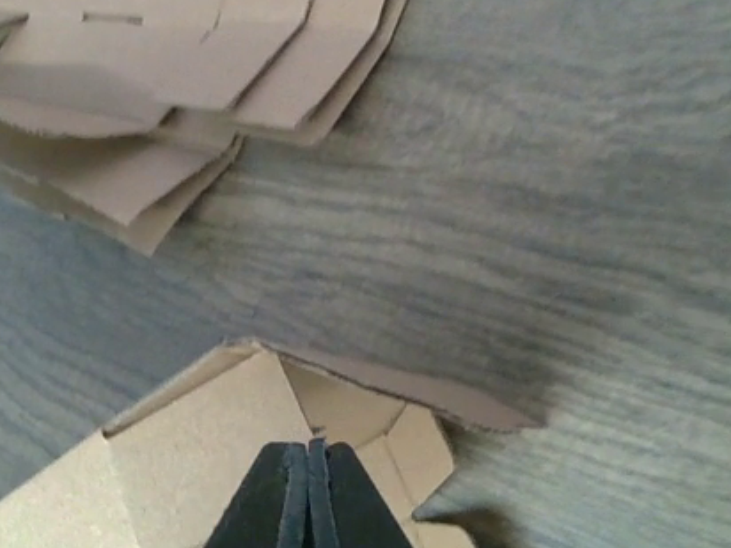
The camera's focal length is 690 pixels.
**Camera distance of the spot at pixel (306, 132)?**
roughly 10.9 inches

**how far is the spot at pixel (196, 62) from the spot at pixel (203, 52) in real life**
roughly 0.3 inches

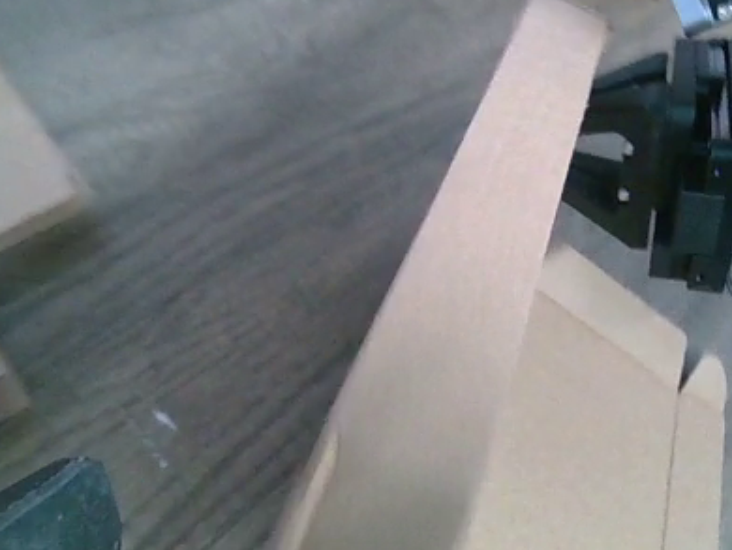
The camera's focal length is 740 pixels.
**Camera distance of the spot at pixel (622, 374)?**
roughly 14.2 inches

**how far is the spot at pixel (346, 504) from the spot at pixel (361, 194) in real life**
roughly 10.5 inches

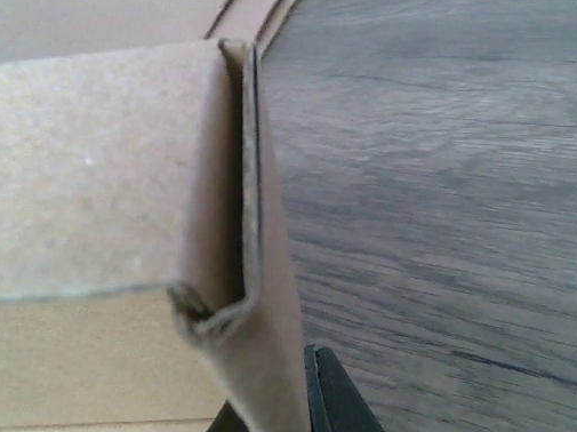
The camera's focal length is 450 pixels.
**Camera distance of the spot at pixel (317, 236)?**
roughly 8.2 inches

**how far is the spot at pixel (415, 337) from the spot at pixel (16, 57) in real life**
roughly 16.6 inches

